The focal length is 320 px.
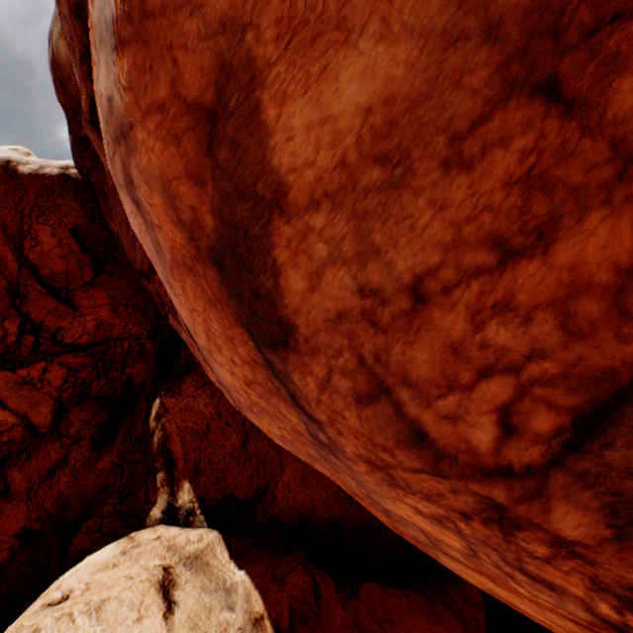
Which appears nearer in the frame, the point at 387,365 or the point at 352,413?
the point at 387,365

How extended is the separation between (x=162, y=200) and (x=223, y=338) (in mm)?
1464

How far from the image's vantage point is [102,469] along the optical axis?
1016cm

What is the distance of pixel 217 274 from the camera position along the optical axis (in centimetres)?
270

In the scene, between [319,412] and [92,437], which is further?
[92,437]

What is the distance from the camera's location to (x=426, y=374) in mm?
2133

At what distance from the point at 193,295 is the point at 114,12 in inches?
102

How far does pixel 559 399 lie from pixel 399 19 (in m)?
2.66

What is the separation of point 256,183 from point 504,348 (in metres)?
2.05

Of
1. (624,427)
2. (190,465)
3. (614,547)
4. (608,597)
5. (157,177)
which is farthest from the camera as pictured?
(190,465)

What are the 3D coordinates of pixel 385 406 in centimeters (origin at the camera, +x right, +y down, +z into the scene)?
(50, 66, 229)

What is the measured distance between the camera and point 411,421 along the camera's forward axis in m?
2.20

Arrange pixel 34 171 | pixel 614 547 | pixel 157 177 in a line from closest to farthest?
pixel 614 547, pixel 157 177, pixel 34 171

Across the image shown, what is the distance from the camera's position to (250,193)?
7.97 ft

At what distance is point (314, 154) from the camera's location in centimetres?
234

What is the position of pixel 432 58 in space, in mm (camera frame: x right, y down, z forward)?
(806, -1787, 2195)

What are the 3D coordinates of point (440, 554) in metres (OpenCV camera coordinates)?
(1.41, 2.70, 3.59)

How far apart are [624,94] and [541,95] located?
14.5 inches

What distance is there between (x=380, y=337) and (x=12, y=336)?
45.6 ft

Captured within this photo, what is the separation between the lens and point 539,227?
179 cm

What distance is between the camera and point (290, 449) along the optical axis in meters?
4.96

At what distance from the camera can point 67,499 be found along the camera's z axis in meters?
9.70

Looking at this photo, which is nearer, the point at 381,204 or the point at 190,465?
the point at 381,204
